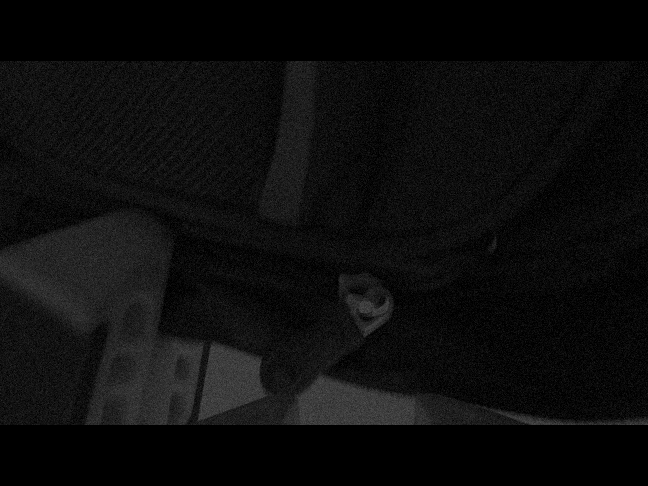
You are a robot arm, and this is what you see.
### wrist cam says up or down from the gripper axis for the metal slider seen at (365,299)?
Up.

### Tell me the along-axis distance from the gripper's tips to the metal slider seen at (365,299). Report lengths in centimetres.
About 2.3 cm.

